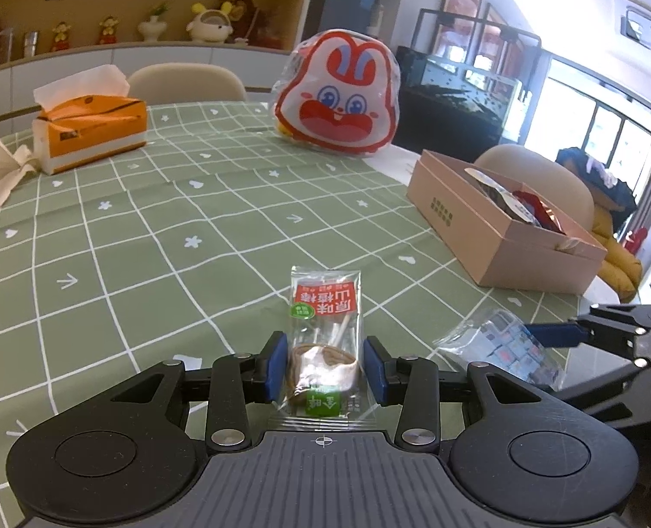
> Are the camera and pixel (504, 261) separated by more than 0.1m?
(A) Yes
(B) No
(A)
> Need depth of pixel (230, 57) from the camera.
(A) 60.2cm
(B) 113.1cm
(B)
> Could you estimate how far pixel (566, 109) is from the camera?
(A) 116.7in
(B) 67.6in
(A)
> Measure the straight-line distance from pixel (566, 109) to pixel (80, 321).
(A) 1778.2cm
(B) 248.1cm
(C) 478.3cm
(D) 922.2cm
(C)
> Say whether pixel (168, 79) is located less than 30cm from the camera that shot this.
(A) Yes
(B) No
(B)
